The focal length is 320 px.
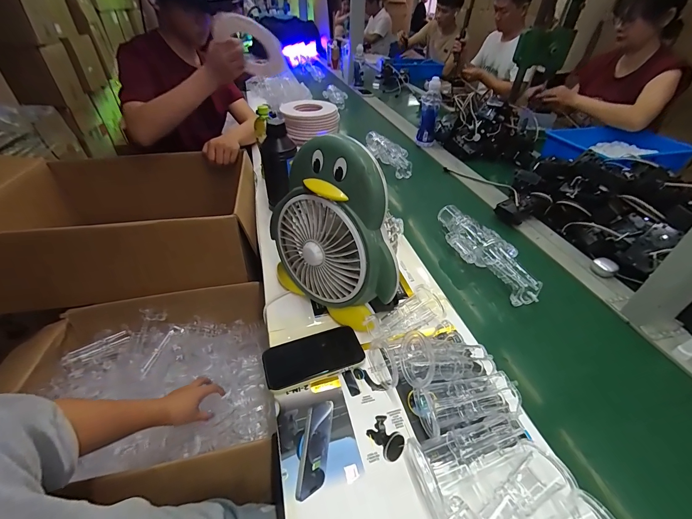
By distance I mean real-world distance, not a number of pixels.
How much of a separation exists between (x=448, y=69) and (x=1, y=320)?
2677 mm

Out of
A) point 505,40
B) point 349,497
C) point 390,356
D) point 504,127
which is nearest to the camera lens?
point 349,497

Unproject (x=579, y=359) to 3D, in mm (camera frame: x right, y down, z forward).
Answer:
(416, 178, 564)

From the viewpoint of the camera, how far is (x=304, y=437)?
0.41 meters

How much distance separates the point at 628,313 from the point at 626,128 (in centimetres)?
98.2

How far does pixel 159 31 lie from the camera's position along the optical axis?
1.06 metres

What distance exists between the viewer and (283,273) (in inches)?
24.17

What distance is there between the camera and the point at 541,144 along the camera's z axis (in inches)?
48.35

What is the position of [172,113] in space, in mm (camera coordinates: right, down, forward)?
(-519, -436, 947)

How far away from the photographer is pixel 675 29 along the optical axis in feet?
3.72

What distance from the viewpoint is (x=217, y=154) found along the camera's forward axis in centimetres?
99.4

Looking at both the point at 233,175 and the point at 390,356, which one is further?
the point at 233,175

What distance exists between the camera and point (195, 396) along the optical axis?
60.7cm

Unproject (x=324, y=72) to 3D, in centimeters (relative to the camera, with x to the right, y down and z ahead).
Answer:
(-14.7, -130.7, 221.8)

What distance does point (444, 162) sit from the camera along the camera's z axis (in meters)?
1.19

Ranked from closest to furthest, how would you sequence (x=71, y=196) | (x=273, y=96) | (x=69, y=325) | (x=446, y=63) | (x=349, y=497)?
(x=349, y=497) < (x=69, y=325) < (x=71, y=196) < (x=273, y=96) < (x=446, y=63)

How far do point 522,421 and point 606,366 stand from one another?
24.6cm

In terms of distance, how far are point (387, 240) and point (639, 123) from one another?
4.228 ft

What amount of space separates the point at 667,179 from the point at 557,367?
1.559 ft

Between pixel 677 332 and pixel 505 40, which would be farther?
pixel 505 40

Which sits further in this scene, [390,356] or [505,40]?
[505,40]

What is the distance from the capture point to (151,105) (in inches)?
36.08

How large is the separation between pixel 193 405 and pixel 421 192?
0.92m
